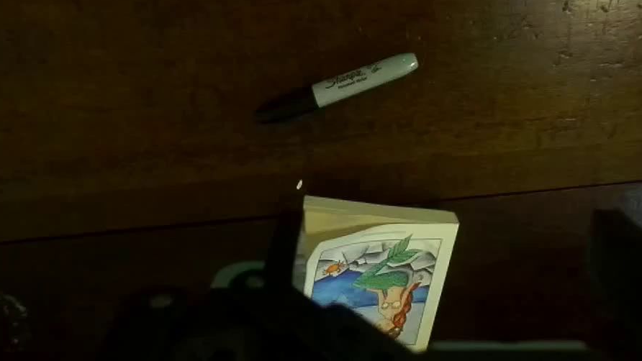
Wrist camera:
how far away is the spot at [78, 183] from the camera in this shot 498 millimeters.
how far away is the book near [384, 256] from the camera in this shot 429 millimeters.
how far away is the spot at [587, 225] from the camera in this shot 491 millimeters.
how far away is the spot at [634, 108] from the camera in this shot 447 millimeters.
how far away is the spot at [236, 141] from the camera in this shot 474 millimeters.
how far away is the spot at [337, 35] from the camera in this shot 433 millimeters.
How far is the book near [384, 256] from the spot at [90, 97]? 285 millimeters.
